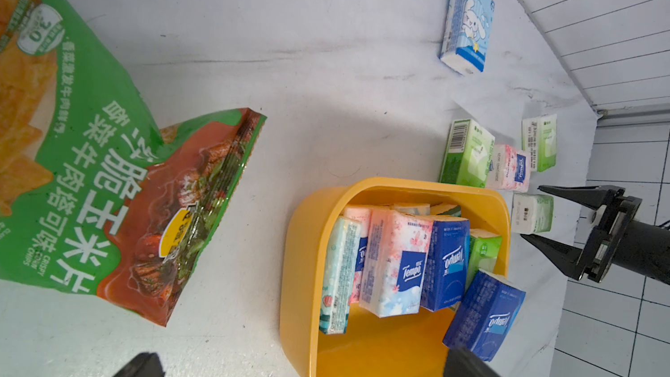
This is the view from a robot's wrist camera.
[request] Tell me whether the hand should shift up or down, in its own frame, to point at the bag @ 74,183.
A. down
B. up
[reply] B. up
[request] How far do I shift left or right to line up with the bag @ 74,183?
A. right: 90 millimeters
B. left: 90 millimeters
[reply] B. left: 90 millimeters
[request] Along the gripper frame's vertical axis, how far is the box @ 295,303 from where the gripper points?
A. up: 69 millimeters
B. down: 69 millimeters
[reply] B. down: 69 millimeters
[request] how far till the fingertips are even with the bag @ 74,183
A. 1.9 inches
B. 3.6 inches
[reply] A. 1.9 inches
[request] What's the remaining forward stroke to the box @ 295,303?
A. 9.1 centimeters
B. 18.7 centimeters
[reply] A. 9.1 centimeters
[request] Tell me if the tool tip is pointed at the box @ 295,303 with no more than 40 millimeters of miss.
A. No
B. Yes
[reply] A. No
